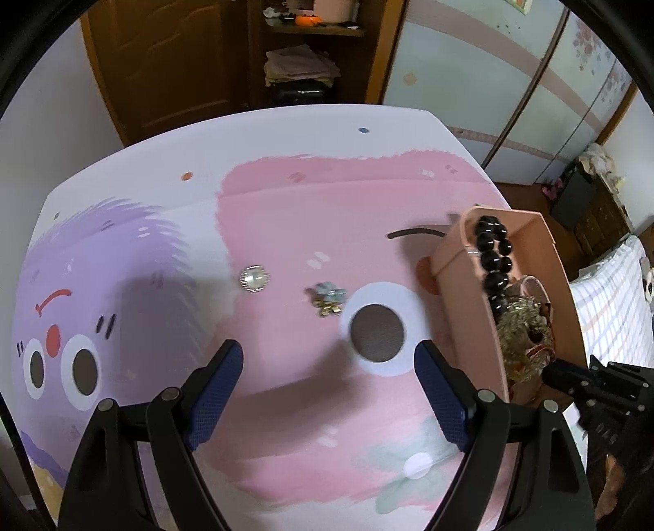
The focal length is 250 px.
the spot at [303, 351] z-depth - 16.1 cm
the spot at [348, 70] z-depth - 71.8 cm
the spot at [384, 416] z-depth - 14.7 cm
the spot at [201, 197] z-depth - 20.7 cm
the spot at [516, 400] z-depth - 15.1 cm
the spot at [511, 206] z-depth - 123.5 cm
